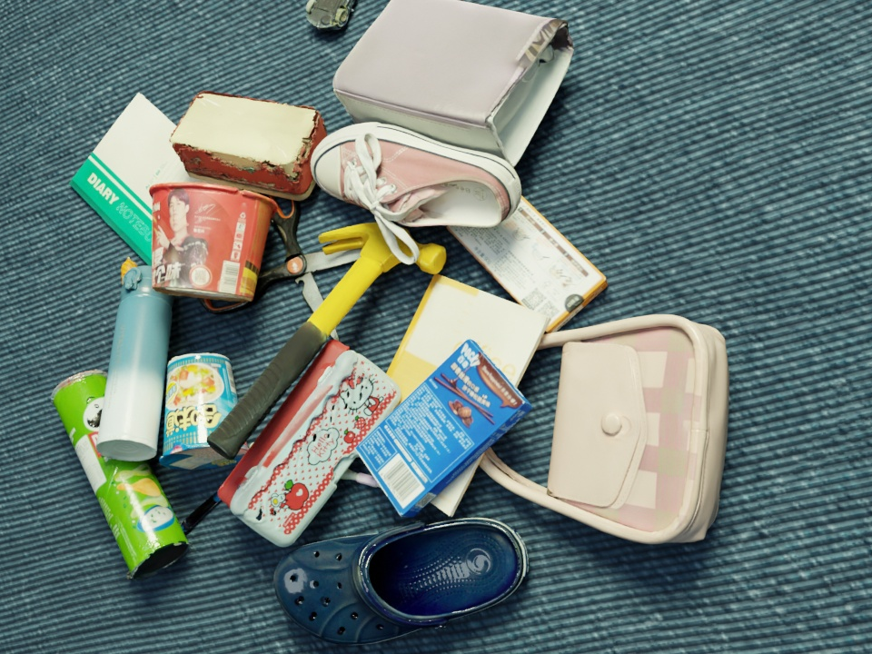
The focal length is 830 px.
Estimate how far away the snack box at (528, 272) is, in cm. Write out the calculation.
Edge pixels: (452, 226), (556, 330)
Actual span across the line of sight ≈ 14.5 cm
Span in the image = √((556 − 452)² + (330 − 226)²) = 147 px
Distance = focal length × actual span / span in the image = 830 × 14.5 / 147 = 81.9 cm
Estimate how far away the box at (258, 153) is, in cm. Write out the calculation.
Edge pixels: (170, 138), (312, 172)
Actual span across the line of sight ≈ 16.2 cm
Span in the image = √((312 − 170)² + (172 − 138)²) = 146 px
Distance = focal length × actual span / span in the image = 830 × 16.2 / 146 = 92.1 cm
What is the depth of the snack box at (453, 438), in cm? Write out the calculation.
Edge pixels: (381, 488), (503, 373)
Actual span across the line of sight ≈ 15.6 cm
Span in the image = √((503 − 381)² + (488 − 373)²) = 168 px
Distance = focal length × actual span / span in the image = 830 × 15.6 / 168 = 77.1 cm
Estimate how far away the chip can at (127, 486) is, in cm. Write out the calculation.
Edge pixels: (79, 372), (164, 568)
Actual span across the line of sight ≈ 23.8 cm
Span in the image = √((164 − 79)² + (568 − 372)²) = 214 px
Distance = focal length × actual span / span in the image = 830 × 23.8 / 214 = 92.3 cm
